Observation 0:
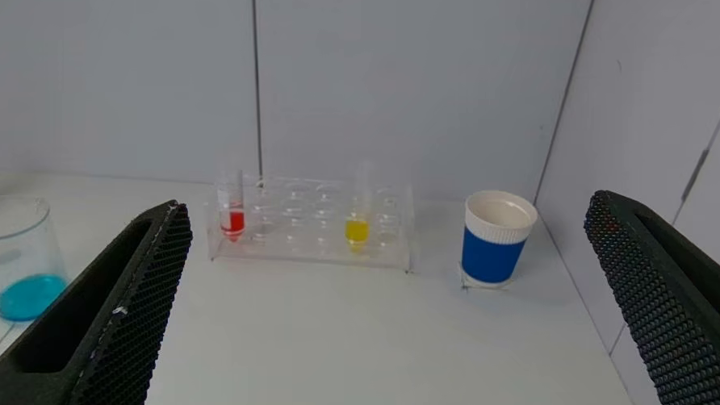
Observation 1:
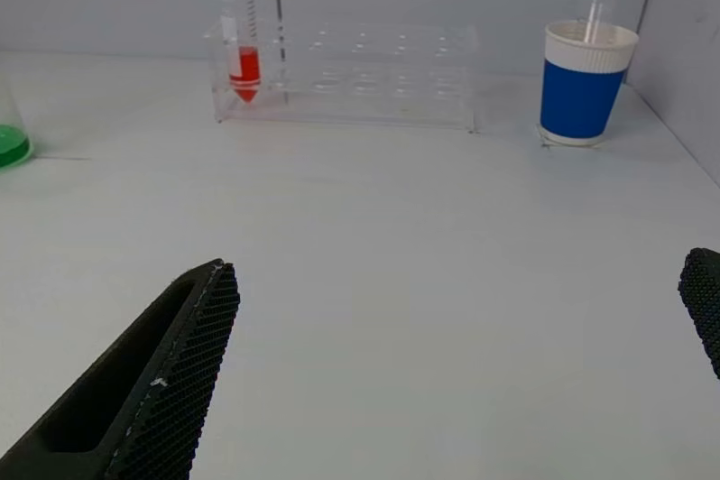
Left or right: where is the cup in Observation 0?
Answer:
Right.
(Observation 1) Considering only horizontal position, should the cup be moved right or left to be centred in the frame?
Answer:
Left.
